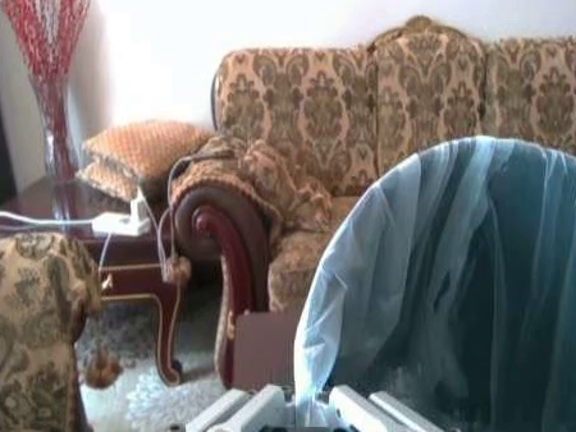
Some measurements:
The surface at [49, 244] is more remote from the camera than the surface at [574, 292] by 0.8 metres.
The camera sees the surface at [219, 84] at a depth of 2.0 metres.
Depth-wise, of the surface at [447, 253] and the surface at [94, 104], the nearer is the surface at [447, 253].
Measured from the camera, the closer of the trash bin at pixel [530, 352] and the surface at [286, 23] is the trash bin at pixel [530, 352].
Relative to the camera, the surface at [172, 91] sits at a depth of 2.3 metres.
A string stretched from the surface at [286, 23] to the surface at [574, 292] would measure 2.2 metres.
